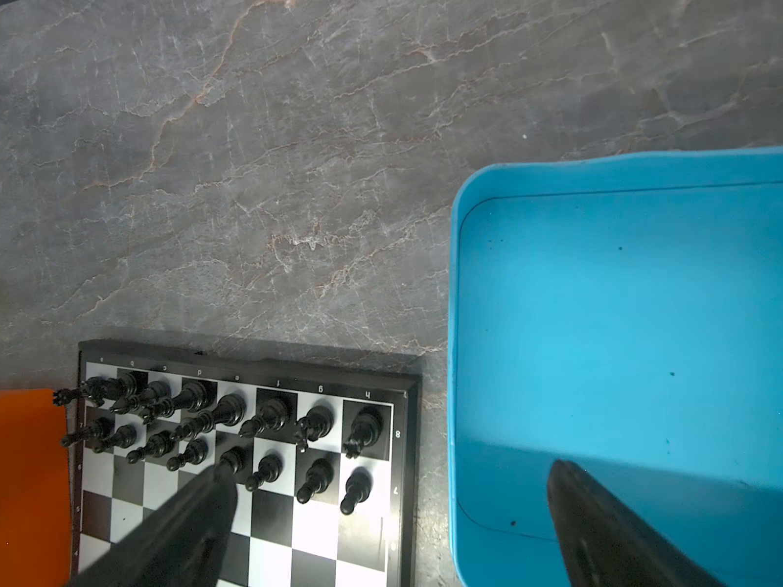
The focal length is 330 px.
**Relative to my fingertips, how far to the side is the blue plastic tray at (660, 284), in inches? Reply in plain English.**
Should be 5.7 in to the right.

**Relative to my fingertips, how far to the side is the board at (294, 543), in inches? Reply in plain English.**
Should be 2.4 in to the left.

**Relative to my fingertips, how far to the side is the black pawn at (320, 473), in inches? Reply in plain English.**
Should be 1.6 in to the left.

